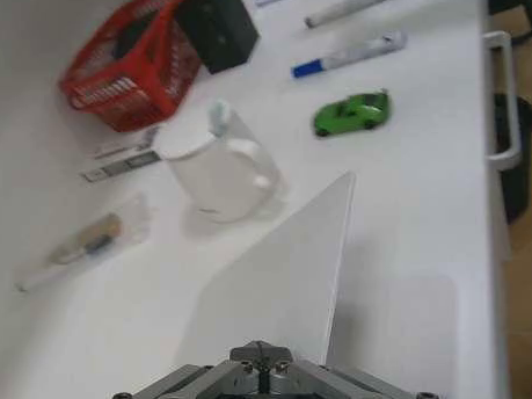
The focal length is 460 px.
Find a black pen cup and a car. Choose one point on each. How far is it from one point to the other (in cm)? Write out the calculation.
Black pen cup: at (219, 29), depth ~ 73.0 cm
Car: at (350, 111), depth ~ 50.8 cm
Gap across the image ~ 25.2 cm
Depth gap = 73.0 - 50.8 = 22.2 cm
Total distance = sqrt(gap across the image**2 + depth gap**2) = sqrt(25.2**2 + 22.2**2) = 33.6 cm
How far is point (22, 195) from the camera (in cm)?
70.1
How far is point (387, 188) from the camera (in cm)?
42.8
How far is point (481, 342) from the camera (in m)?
0.301
